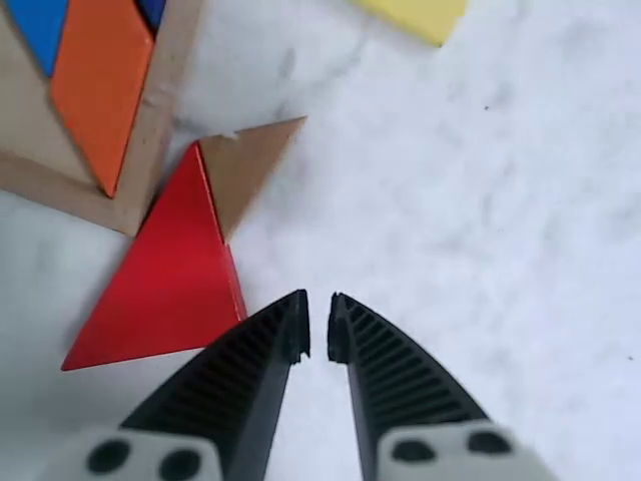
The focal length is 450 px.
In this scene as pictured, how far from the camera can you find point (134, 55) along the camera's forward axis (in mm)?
129

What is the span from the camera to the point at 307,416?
0.572 ft

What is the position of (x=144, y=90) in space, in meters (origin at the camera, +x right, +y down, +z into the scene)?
(-0.050, -0.042, 0.133)

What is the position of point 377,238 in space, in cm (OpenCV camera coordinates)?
(2.1, 0.2, 15.6)

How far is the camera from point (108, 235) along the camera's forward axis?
0.154 metres

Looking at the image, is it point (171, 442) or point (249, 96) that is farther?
point (249, 96)

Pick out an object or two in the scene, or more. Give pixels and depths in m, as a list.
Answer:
- tan triangle (245, 170): 0.141 m
- red triangle (171, 276): 0.150 m

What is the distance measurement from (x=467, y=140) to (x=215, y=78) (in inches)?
3.24

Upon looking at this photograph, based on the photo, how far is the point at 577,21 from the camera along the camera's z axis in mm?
139

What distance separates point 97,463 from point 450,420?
0.059m

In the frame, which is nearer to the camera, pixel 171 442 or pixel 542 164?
pixel 171 442

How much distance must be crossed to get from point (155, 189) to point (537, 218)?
0.417ft

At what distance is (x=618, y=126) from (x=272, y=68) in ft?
0.369

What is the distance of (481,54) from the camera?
0.463 ft

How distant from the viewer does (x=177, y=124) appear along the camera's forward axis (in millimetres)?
145

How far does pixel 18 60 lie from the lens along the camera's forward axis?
5.33 inches

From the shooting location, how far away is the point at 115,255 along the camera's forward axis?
156mm

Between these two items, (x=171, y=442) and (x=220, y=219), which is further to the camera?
(x=220, y=219)
